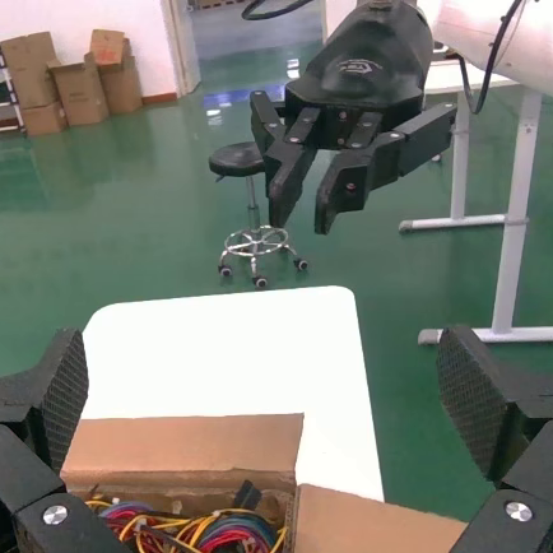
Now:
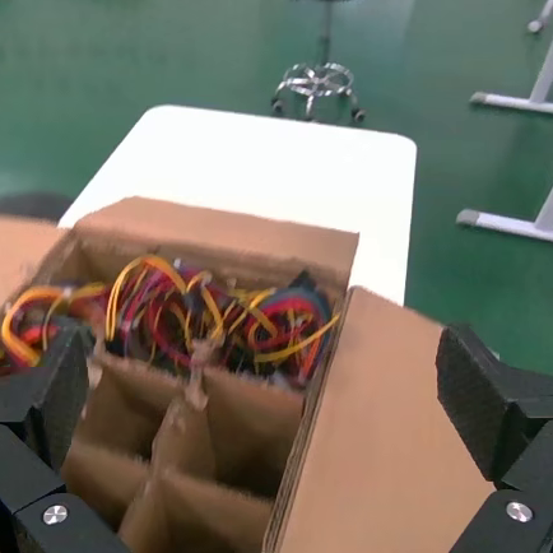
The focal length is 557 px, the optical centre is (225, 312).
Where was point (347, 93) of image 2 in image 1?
[286, 247]
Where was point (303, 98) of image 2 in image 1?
[247, 260]
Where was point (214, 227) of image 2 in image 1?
[154, 444]
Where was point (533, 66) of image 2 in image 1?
[445, 189]
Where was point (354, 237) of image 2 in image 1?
[298, 420]
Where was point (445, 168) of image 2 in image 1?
[393, 295]
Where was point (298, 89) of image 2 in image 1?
[241, 253]
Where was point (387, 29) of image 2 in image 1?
[309, 185]
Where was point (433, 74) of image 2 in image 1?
[359, 214]
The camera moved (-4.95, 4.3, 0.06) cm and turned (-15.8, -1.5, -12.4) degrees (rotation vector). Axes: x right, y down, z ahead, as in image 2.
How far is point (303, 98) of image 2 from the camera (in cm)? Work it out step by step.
Same point in image 1: (247, 260)
Lens distortion: small
Without the rotation = (247, 260) rotated by (15.8, 1.5, 12.4) degrees = (292, 106)
Disparity in x = 292 − 303 = -11 px
Pixels from centre = 292 − 225 = 67 px
Depth = (focal length × move right − pixels from centre × move ahead) / disparity = (557 × (-4.95) − 67 × 0.06) / (-11) = (-2757.15 − 4.02) / (-11) = -2761.17 / (-11) = 251.0 cm
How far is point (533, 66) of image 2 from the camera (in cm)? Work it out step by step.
Same point in image 1: (445, 189)
Lens distortion: small
Without the rotation = (445, 189) rotated by (15.8, 1.5, 12.4) degrees = (525, 72)
Disparity in x = 525 − 533 = -8 px, too small to triangulate
Depth ≈ 282.1 cm
